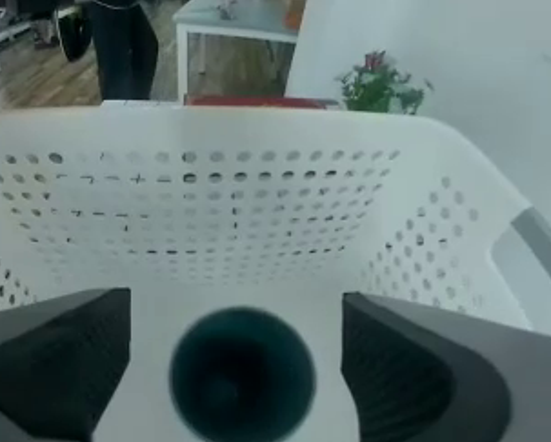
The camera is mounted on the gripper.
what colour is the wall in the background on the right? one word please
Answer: white
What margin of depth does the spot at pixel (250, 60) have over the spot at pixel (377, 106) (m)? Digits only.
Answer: 2.047
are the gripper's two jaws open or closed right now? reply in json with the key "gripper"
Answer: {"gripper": "open"}
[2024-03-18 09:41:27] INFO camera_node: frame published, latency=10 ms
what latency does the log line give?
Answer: 10 ms
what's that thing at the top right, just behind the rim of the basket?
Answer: a plant with reddish flowers
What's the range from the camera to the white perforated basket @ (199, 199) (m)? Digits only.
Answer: 0.178
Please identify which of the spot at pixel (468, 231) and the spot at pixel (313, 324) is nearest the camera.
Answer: spot at pixel (468, 231)
